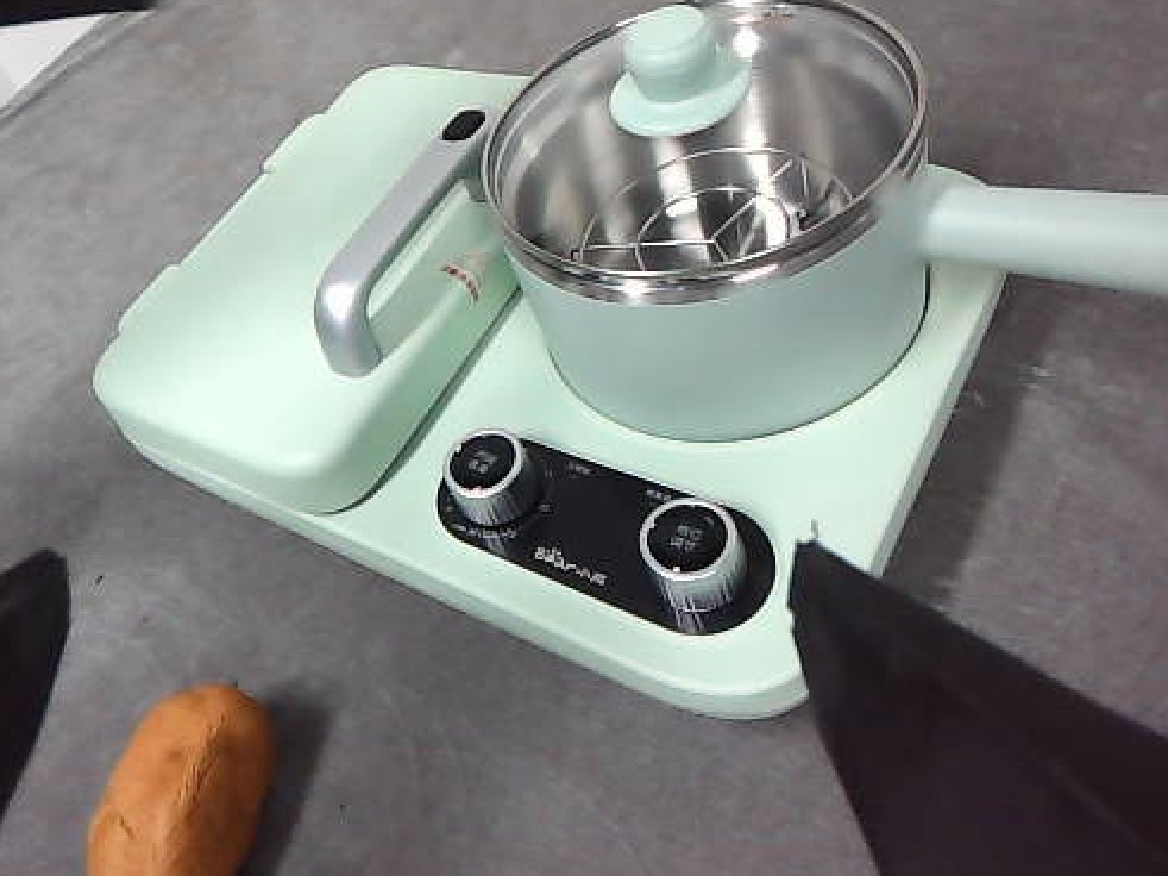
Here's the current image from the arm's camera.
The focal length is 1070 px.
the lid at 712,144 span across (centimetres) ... 10
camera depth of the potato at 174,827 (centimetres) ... 39
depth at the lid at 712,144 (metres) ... 0.39
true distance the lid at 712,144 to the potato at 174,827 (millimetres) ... 314
